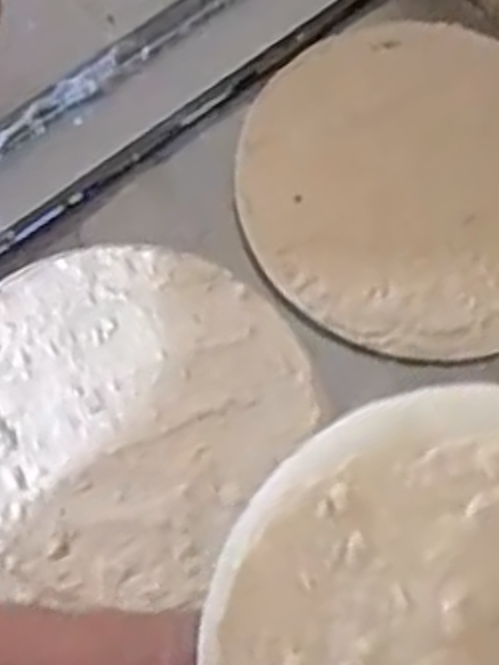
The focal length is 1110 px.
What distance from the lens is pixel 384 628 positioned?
39.4cm

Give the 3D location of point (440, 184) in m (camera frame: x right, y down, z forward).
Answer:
(0.145, -0.114, 0.860)

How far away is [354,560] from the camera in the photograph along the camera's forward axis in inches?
15.62

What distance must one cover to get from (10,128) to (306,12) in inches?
10.32

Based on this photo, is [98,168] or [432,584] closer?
[432,584]

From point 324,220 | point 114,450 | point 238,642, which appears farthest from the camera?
point 324,220

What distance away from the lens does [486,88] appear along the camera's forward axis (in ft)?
2.924

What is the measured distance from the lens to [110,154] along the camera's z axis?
0.827 m

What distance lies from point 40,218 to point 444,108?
33.1 centimetres

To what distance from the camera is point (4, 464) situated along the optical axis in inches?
29.89

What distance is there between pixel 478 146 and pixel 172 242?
0.248 m

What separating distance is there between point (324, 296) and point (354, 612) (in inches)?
17.77

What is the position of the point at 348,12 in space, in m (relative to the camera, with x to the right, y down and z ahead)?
(0.082, -0.268, 0.929)

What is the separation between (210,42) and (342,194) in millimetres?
171

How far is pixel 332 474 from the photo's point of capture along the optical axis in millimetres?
403

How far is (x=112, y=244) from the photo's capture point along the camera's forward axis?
0.830 m

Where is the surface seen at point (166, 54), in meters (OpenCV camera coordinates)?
(-0.066, -0.221, 0.874)

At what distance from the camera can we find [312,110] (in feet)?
2.909

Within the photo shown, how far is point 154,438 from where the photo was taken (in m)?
0.777

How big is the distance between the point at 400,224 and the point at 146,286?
19.7 centimetres

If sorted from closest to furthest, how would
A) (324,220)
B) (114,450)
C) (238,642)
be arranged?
(238,642) → (114,450) → (324,220)

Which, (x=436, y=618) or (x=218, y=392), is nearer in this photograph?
(x=436, y=618)
